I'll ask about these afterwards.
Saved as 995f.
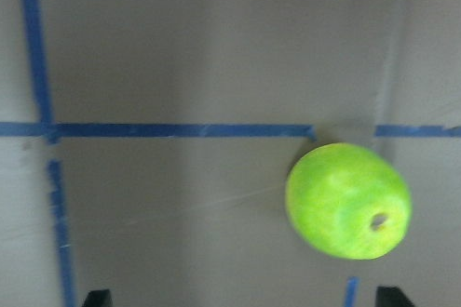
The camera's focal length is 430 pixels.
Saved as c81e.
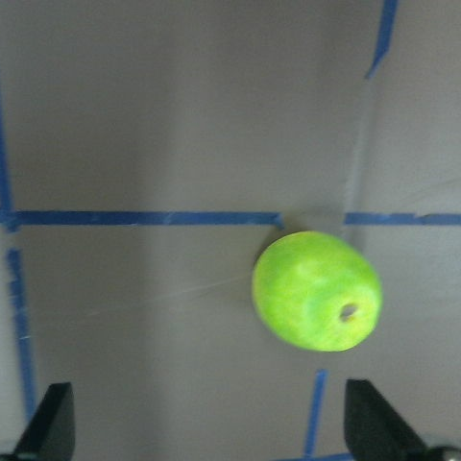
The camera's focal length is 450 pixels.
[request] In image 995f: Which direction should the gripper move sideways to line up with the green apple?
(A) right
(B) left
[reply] (A) right
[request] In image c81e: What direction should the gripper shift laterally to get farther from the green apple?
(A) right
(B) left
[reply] (B) left
